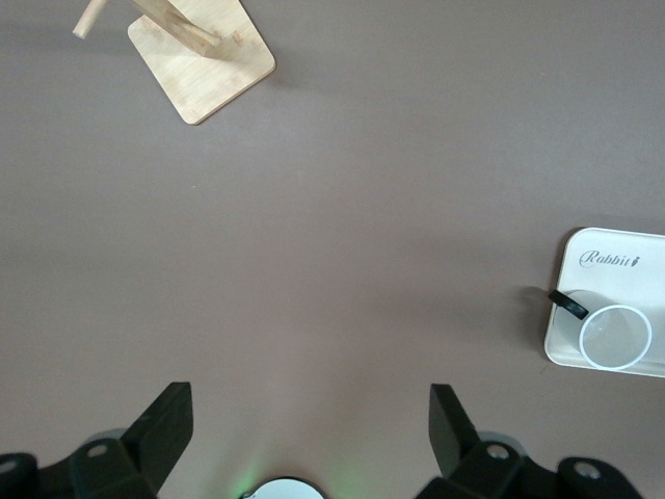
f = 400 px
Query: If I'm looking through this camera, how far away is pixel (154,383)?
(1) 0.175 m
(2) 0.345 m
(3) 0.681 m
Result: 3
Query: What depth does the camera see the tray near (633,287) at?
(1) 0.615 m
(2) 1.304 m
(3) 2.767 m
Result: 1
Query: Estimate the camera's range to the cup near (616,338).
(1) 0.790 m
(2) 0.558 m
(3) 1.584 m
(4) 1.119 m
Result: 2
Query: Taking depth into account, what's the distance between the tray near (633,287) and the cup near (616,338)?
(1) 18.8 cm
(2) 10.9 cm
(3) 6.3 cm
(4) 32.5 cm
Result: 2
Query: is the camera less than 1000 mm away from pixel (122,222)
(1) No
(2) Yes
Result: 2
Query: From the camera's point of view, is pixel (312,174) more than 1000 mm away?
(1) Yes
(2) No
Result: 2
